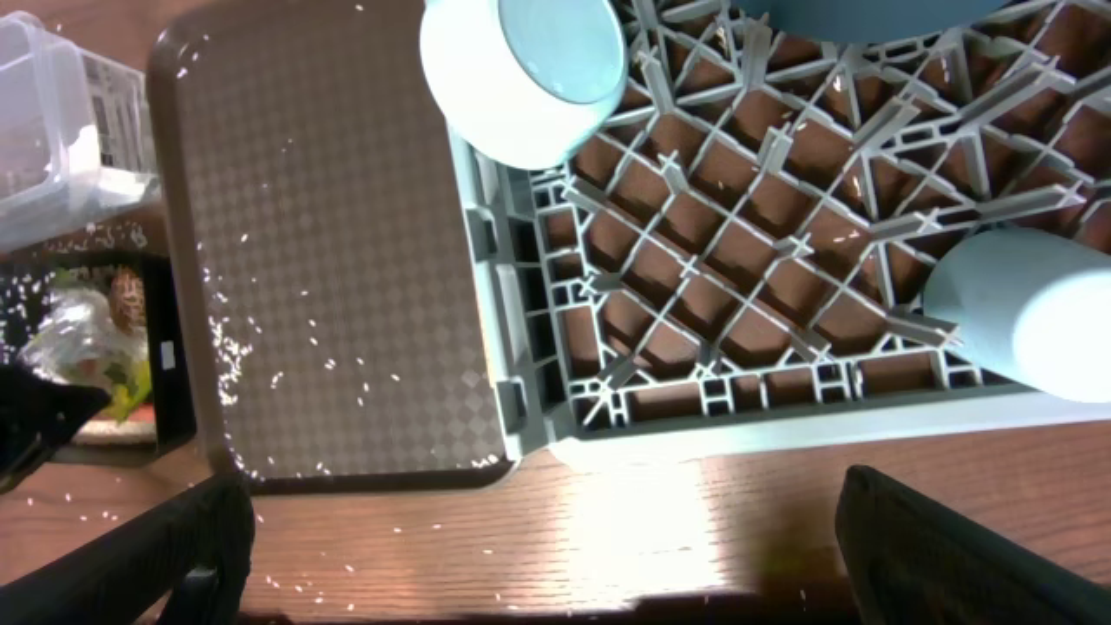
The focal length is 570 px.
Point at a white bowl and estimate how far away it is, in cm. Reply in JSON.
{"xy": [523, 58], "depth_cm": 27.6}
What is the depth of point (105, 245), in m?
0.53
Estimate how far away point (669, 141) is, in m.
0.36
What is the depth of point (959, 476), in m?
0.33
